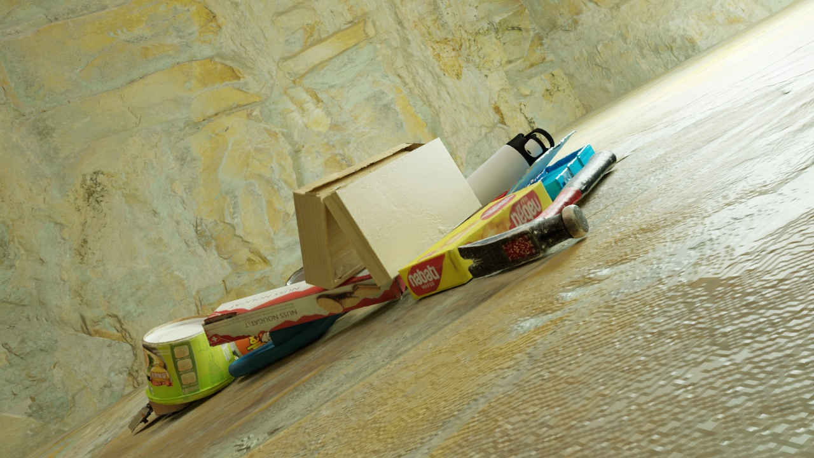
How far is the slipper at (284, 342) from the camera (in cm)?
86.2
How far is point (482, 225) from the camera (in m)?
0.671
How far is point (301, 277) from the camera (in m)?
0.932
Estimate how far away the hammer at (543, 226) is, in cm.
65.5
